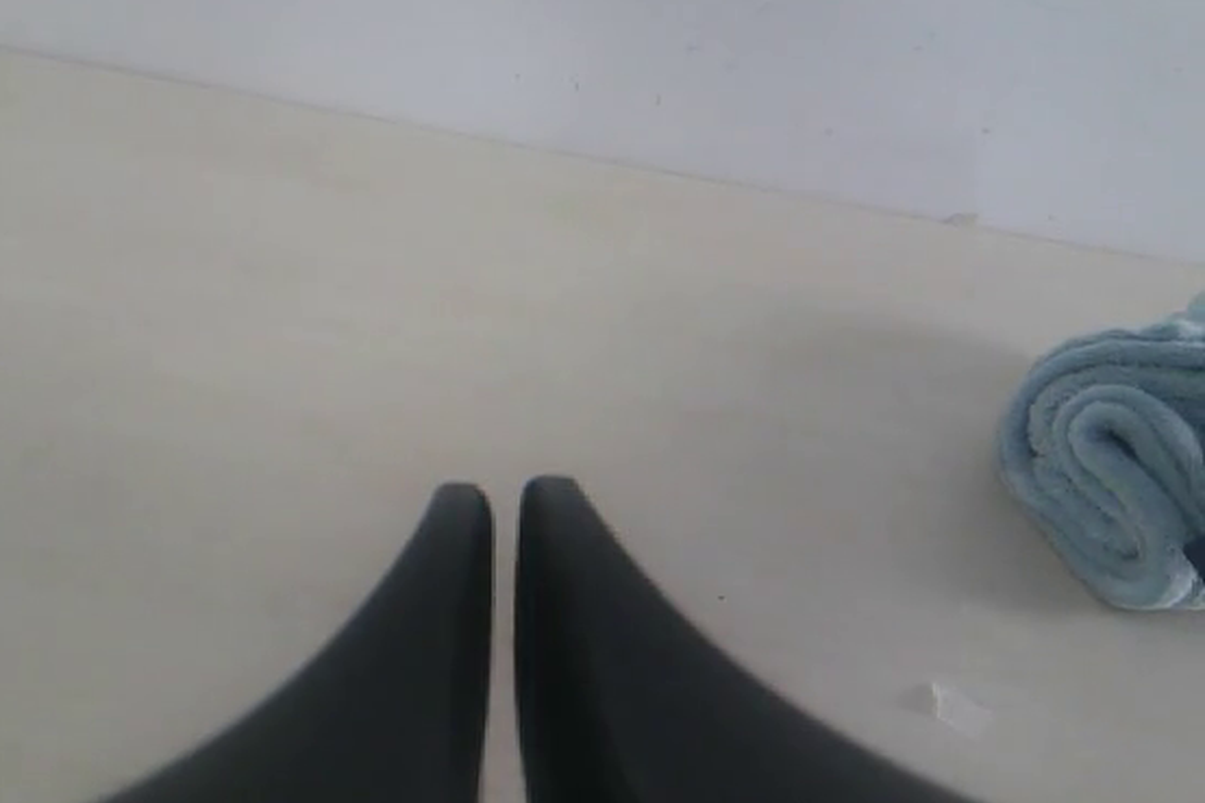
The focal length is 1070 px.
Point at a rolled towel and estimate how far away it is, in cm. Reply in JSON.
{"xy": [1108, 468], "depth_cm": 38.0}
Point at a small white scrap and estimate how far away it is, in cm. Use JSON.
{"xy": [955, 703], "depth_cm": 35.1}
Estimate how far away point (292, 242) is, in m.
0.510
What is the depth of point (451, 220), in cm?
55.6
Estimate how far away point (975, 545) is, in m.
0.416
